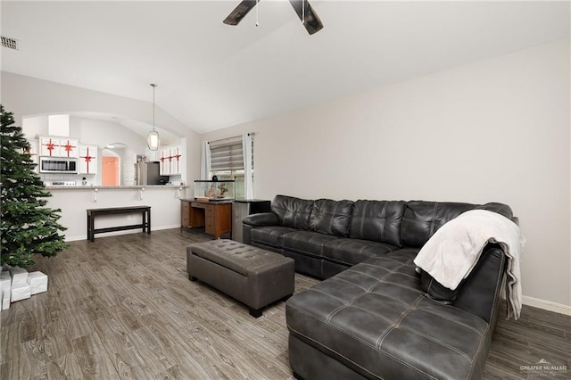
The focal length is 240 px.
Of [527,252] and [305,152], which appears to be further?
[305,152]

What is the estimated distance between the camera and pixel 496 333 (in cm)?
188

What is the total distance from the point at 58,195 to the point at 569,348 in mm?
6831

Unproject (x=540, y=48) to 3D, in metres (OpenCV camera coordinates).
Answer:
(2.36, -1.31, 2.25)

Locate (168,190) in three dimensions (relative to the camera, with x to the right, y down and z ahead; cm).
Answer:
(-289, 1, 599)

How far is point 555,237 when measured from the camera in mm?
2217

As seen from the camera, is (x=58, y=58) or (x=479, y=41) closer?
(x=479, y=41)

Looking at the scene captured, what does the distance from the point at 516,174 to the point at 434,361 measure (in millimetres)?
2358

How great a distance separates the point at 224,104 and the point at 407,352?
4.85 m

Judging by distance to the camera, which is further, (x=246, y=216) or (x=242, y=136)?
(x=242, y=136)

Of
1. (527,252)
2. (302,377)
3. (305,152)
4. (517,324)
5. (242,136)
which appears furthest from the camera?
(242,136)

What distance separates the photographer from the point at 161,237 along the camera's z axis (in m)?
4.97

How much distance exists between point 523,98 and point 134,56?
4.77 meters

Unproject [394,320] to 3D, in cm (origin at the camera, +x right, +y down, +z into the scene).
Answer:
(53, 64, 119)

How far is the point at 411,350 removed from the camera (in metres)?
0.99

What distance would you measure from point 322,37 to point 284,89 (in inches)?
46.9

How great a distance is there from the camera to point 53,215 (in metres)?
2.81

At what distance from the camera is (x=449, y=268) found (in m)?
1.31

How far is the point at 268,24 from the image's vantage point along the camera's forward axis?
9.39 feet

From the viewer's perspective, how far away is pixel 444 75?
9.12 feet

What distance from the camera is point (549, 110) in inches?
87.1

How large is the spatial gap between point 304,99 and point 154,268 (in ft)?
10.9

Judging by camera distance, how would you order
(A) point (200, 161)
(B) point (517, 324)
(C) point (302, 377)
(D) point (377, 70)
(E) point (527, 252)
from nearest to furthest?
(C) point (302, 377) → (B) point (517, 324) → (E) point (527, 252) → (D) point (377, 70) → (A) point (200, 161)
